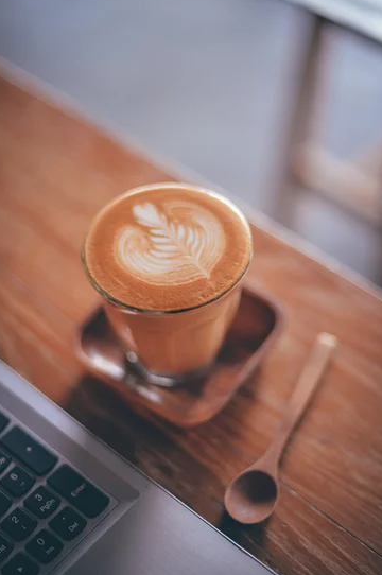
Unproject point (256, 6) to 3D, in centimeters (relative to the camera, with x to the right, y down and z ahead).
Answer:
(24, -103, 210)

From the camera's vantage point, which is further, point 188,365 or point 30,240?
point 30,240

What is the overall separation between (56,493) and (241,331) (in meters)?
0.22

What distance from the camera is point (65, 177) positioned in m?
0.68

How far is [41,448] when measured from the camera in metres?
0.46

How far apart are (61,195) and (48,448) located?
0.31 metres

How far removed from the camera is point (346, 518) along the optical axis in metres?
0.46

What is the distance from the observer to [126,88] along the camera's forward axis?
71.6 inches

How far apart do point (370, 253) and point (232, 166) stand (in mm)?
467

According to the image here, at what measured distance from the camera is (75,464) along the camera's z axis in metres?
0.45

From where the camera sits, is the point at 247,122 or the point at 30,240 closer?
the point at 30,240

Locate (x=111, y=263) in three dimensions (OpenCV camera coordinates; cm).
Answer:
(-6, -2, 46)

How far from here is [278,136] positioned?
1614 millimetres

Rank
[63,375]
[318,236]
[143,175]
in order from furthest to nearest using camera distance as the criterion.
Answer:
[318,236] > [143,175] > [63,375]

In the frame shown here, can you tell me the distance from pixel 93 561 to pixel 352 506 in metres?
0.21

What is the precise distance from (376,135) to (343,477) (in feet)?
4.65

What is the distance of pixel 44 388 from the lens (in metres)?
0.53

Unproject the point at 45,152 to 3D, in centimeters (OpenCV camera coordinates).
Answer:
(-18, -17, 70)

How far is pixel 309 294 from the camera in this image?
578 mm

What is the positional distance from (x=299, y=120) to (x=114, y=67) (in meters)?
0.80

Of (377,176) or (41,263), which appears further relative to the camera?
(377,176)

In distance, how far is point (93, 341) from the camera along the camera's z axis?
544mm

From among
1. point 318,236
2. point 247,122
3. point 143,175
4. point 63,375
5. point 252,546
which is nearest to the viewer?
point 252,546
